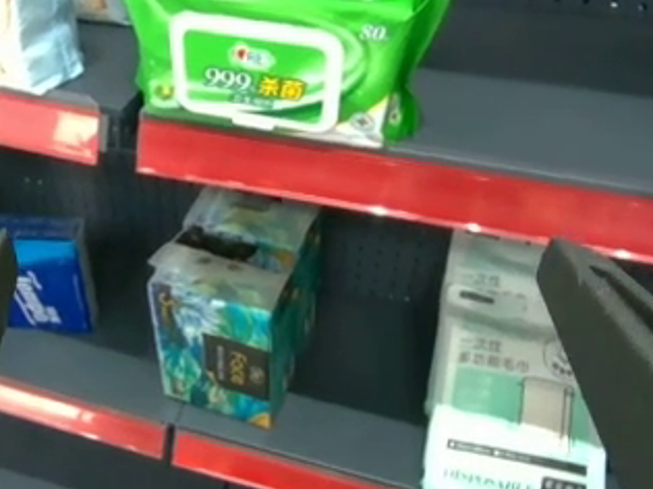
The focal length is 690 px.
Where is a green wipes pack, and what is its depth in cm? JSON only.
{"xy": [282, 46], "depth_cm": 42.2}
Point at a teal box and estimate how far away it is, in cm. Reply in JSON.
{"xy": [233, 307], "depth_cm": 64.6}
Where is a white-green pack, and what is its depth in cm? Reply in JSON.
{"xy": [519, 392], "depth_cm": 70.2}
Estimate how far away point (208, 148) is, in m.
0.491
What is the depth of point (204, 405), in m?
0.765
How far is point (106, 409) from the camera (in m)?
0.767
